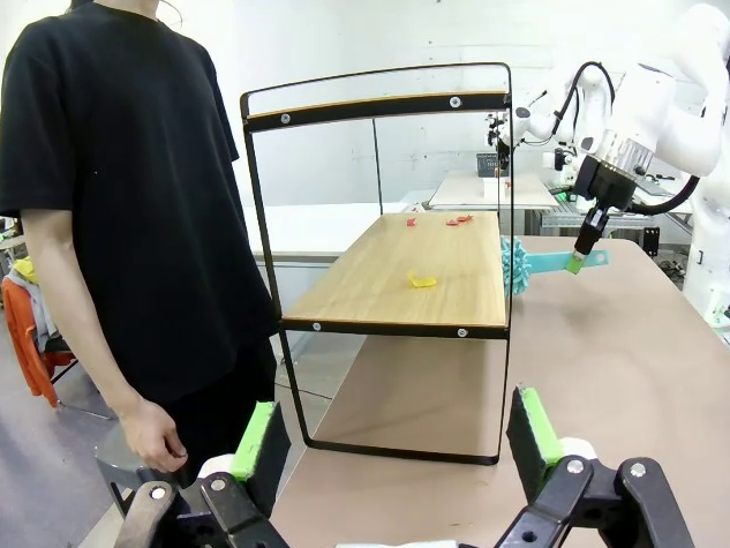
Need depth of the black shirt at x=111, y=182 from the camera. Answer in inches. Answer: roughly 17.1 in
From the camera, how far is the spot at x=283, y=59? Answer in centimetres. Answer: roughly 216.4 cm
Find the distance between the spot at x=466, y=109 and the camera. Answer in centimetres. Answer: roughly 26.3 cm
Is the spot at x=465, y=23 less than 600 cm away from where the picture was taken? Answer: yes
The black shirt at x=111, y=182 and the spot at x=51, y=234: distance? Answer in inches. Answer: roughly 3.8 in
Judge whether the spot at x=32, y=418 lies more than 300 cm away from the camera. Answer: no
